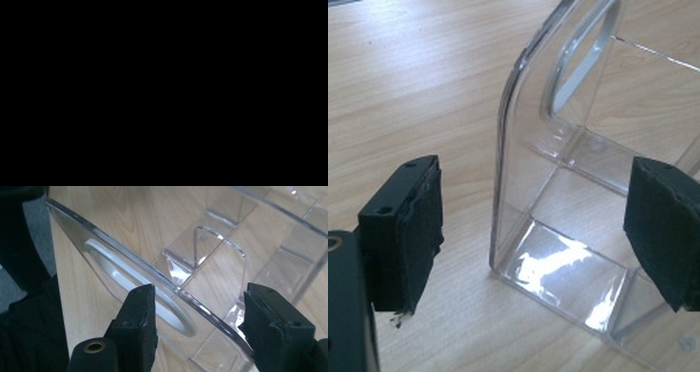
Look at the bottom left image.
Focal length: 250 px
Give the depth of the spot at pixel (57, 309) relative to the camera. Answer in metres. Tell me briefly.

Roughly 0.379 metres from the viewpoint.

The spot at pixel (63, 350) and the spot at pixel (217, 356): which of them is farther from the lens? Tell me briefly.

The spot at pixel (63, 350), by depth.

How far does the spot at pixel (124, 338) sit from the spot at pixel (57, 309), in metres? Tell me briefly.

0.341 metres or so.

